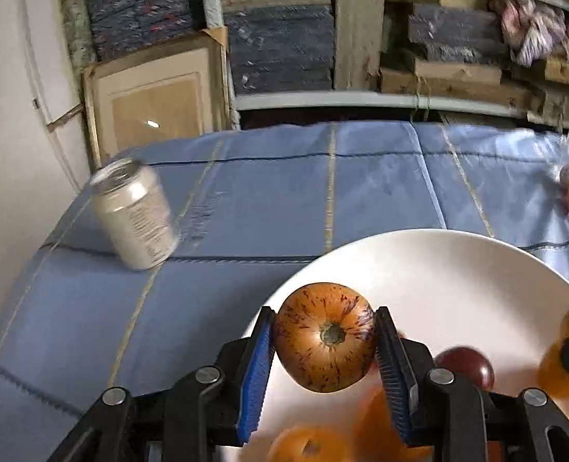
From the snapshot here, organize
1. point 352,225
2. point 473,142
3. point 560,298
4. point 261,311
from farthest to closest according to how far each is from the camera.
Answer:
point 473,142 > point 352,225 > point 560,298 > point 261,311

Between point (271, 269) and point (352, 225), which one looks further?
point (352, 225)

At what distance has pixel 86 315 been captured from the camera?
0.807ft

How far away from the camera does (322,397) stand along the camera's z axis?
0.174 metres

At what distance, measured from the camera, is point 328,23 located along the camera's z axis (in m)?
0.945

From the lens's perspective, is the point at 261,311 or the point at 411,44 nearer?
the point at 261,311

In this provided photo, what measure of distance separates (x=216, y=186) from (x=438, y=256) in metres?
0.253

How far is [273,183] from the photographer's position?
1.165 feet

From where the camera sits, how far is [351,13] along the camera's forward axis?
91.3cm

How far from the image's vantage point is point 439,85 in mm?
975

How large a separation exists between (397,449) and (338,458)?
29 millimetres

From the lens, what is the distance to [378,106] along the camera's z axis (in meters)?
1.100

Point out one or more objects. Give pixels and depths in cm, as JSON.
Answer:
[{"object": "white bowl", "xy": [454, 260], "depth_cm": 21.5}, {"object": "speckled orange fruit", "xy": [324, 335], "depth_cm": 10.3}, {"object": "blue cloth", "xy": [272, 193], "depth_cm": 34.1}]

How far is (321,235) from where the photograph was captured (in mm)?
288

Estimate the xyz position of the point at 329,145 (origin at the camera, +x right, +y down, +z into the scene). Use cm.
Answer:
(5.6, -10.9, 39.7)

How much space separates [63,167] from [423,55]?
4.872 ft

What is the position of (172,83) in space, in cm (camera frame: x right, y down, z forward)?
(-42.3, -53.5, 103.5)

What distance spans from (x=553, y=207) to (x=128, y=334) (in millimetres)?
448
